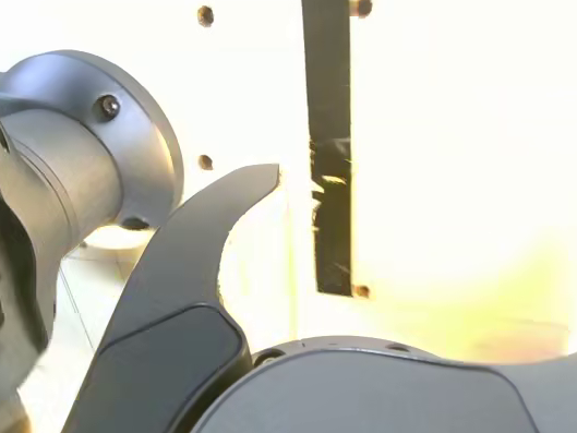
1. depth from camera for point [312, 328]
1: 478mm
2: 249mm
3: 130mm
4: 918mm
2: 249mm
2. depth from camera for point [548, 215]
1: 179mm
2: 94mm
3: 49mm
1: 179mm
3. depth from camera for point [559, 348]
1: 102mm
2: 24mm
3: 49mm
4: 211mm
4: 211mm
4. depth from camera for point [500, 94]
1: 60mm
2: 98mm
3: 161mm
3: 161mm
5. depth from camera for point [525, 57]
1: 108mm
2: 152mm
2: 152mm
6. depth from camera for point [41, 321]
1: 701mm
2: 1397mm
3: 176mm
4: 352mm
3: 176mm
